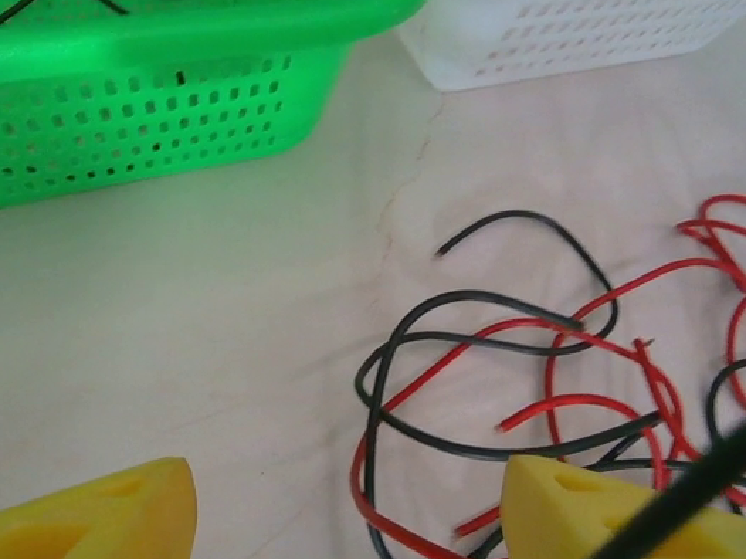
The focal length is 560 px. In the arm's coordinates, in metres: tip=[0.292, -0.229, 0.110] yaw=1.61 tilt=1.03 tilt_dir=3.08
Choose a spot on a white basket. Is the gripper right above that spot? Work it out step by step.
White basket: pixel (522, 9)
Where the gripper would land: (296, 555)
Gap right in the image ≈ 0.078 m
Gap up in the image ≈ 0.193 m
Image right, in the arm's axes = (cos(yaw), sin(yaw)) = (cos(1.61), sin(1.61)) = (-0.039, 0.999)
Image up, in the arm's axes = (-sin(yaw), cos(yaw)) = (-0.999, -0.039)
Move = gap right × image right + gap up × image up = 0.078 × (-0.039, 0.999) + 0.193 × (-0.999, -0.039) = (-0.196, 0.070) m
Goal = tip + move = (0.292, -0.229) + (-0.196, 0.070) = (0.096, -0.159) m
Length of the move = √((-0.196)² + 0.070²) = 0.208 m
Lined up (within 0.02 m)? 0.208 ≥ 0.02, so no
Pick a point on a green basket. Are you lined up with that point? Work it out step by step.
Green basket: pixel (74, 98)
Where the gripper would land: (296, 555)
Gap right in the image ≈ -0.080 m
Gap up in the image ≈ 0.116 m
Image right, in the arm's axes = (cos(yaw), sin(yaw)) = (cos(1.61), sin(1.61)) = (-0.039, 0.999)
Image up, in the arm's axes = (-sin(yaw), cos(yaw)) = (-0.999, -0.039)
Move = gap right × image right + gap up × image up = -0.080 × (-0.039, 0.999) + 0.116 × (-0.999, -0.039) = (-0.113, -0.084) m
Goal = tip + move = (0.292, -0.229) + (-0.113, -0.084) = (0.179, -0.313) m
Length of the move = √((-0.113)² + (-0.084)²) = 0.141 m
Lined up (within 0.02 m)? 0.141 ≥ 0.02, so no
